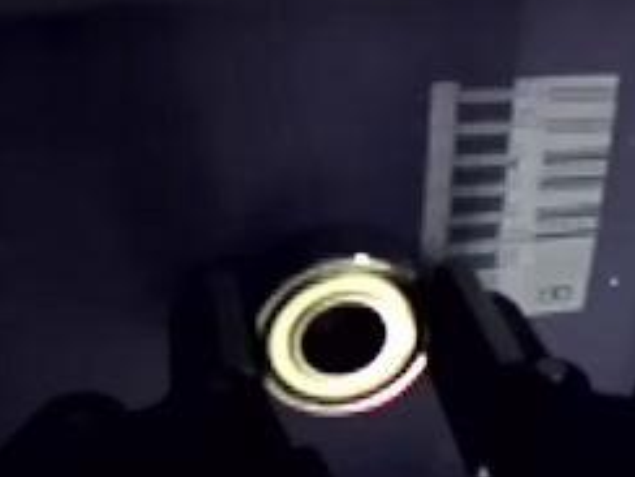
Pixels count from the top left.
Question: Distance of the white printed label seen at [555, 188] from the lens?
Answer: Its depth is about 18.2 cm.

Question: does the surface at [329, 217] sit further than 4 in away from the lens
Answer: Yes

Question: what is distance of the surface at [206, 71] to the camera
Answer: The surface at [206, 71] sits about 16.0 cm away.

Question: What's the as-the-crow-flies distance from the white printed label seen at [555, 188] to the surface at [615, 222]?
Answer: About 1.6 cm apart.

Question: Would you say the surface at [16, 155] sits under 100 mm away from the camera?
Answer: No

